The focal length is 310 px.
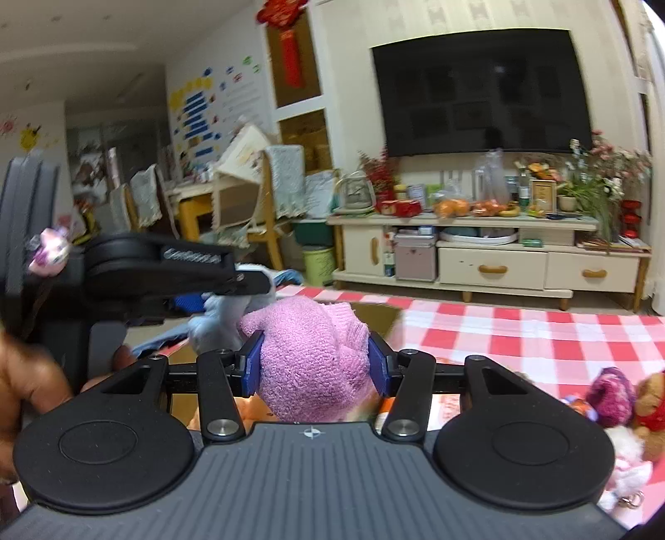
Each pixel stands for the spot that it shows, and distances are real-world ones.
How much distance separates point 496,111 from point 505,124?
0.248 feet

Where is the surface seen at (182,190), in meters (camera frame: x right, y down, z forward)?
(-0.725, -0.387, 1.533)

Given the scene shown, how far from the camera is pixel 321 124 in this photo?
1748 mm

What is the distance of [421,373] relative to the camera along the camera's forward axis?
3.08 inches

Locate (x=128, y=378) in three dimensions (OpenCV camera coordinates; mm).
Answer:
(-53, 33, 70)

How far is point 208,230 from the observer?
1806 mm

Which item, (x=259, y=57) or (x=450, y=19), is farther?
(x=259, y=57)

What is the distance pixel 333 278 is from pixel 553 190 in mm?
1250

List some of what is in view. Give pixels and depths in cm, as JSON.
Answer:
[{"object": "pink fluffy cloth", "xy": [312, 357], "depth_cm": 11.0}, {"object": "television", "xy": [478, 92], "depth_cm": 115.4}, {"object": "blue cloth", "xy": [216, 322], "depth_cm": 20.1}, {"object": "TV cabinet", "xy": [491, 258], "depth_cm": 116.5}]

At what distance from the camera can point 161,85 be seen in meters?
2.838

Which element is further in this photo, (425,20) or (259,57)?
(259,57)

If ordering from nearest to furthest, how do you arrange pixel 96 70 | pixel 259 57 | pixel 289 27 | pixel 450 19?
pixel 450 19
pixel 289 27
pixel 259 57
pixel 96 70

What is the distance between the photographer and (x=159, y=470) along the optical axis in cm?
3.9

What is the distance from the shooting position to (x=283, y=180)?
5.252 feet

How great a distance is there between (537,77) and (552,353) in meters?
1.363

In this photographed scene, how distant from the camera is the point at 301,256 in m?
1.964

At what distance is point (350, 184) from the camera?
159.2cm

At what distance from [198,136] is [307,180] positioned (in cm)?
124.5
